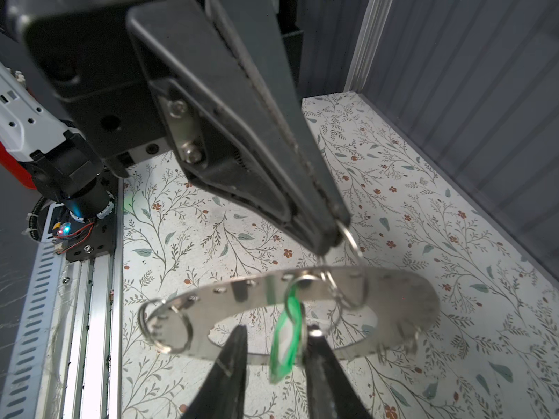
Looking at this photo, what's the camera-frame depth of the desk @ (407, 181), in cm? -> about 55.9 centimetres
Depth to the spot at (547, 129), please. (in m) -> about 0.419 metres
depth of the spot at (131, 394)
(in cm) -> about 29.9 centimetres
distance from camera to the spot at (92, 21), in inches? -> about 2.5 inches
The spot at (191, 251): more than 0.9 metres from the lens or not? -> no
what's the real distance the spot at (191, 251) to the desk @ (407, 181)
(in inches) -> about 19.6 inches
